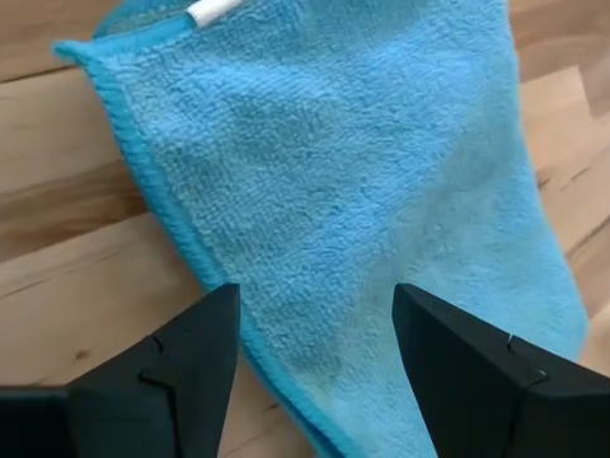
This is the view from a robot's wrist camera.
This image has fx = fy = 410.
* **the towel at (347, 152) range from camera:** 138 millimetres
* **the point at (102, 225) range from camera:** 110 millimetres
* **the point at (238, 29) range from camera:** 118 millimetres
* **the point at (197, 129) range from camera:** 110 millimetres
